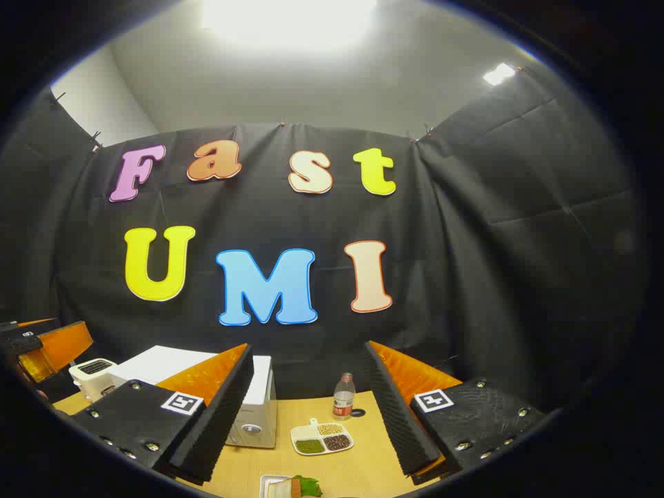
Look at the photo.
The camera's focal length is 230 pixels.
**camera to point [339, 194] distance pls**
~0.863 m

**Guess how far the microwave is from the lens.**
~0.313 m

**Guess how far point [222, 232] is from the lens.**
~0.706 m

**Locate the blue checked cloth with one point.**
Can't see any blue checked cloth

